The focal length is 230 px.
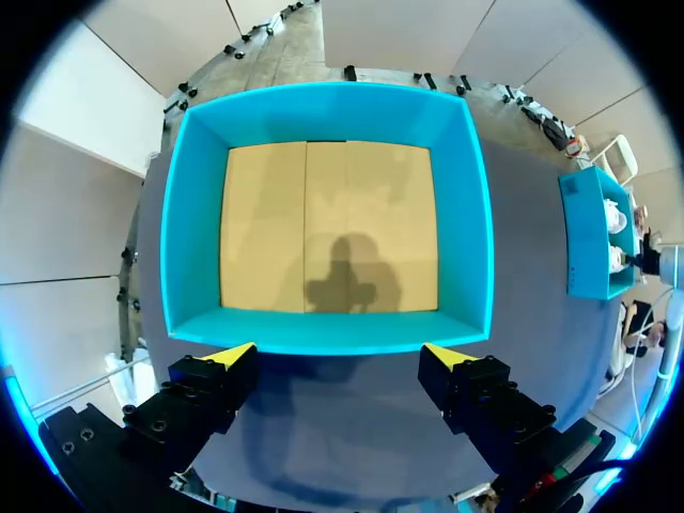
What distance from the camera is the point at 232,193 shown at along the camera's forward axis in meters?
0.336

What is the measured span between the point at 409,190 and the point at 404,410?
393 millimetres

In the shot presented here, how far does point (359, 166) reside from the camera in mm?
338

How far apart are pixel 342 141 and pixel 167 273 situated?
322mm

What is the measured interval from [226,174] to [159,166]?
200 millimetres

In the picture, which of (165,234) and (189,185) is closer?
(165,234)

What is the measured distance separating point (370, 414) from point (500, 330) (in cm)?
29.5

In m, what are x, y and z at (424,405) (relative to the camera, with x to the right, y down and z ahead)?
(0.160, 0.272, 0.345)

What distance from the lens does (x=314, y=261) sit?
1.113 ft

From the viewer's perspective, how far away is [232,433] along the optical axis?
13.50 inches

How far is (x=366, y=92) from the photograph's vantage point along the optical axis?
217 mm

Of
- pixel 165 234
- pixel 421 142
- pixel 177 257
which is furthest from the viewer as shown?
pixel 421 142

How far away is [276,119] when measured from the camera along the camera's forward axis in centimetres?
26.9

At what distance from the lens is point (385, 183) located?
33.9cm

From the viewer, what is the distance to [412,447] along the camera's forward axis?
1.130 ft

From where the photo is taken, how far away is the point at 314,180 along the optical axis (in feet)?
1.110

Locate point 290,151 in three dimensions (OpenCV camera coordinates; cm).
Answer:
(-8.3, -18.3, 33.7)

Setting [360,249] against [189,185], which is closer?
[189,185]

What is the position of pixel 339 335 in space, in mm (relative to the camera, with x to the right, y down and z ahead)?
(-1, 80, 241)

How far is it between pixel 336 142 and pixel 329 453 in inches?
23.39

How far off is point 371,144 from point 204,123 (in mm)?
268

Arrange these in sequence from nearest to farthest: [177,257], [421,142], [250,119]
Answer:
[177,257], [250,119], [421,142]
